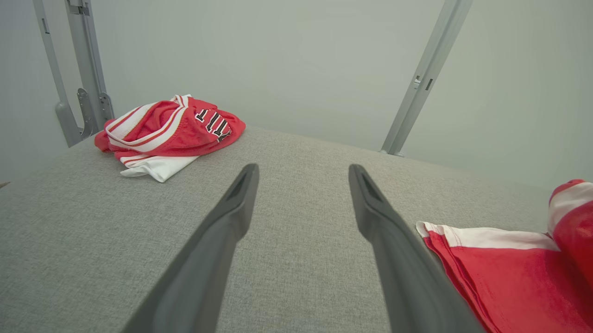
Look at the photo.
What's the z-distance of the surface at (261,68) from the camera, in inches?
26.7 in.
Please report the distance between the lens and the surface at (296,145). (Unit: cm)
42.1 cm.
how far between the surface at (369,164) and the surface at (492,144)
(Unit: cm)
65.7 cm.
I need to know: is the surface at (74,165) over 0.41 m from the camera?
No.
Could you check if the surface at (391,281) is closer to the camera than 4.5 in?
Yes.
